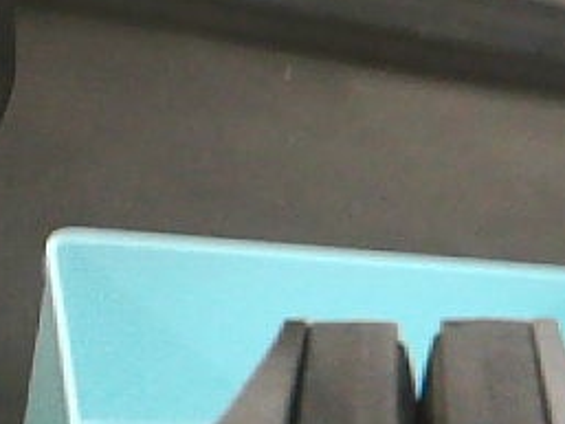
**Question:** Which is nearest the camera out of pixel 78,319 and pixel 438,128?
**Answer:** pixel 78,319

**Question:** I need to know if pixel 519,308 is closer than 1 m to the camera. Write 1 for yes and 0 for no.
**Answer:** 1

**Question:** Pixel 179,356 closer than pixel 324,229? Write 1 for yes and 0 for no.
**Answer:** 1

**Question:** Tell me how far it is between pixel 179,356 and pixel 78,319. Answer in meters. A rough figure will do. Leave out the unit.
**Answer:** 0.05

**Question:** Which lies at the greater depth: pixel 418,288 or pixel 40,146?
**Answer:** pixel 40,146

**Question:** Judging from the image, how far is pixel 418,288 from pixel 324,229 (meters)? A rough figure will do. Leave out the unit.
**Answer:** 0.23

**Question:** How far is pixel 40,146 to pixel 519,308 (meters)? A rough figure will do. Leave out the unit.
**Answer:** 0.37

